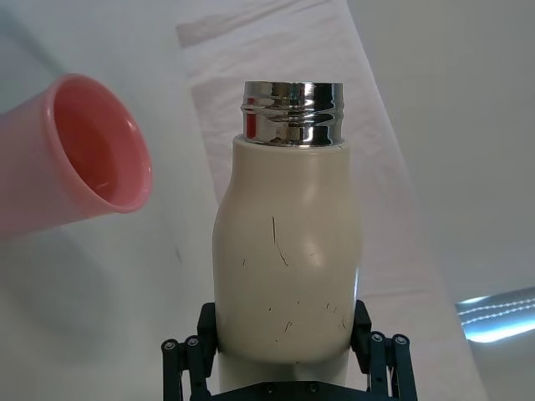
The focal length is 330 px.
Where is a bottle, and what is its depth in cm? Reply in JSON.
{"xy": [287, 229], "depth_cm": 12.6}
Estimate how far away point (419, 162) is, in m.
0.790
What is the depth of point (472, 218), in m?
0.743
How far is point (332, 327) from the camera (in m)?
0.143
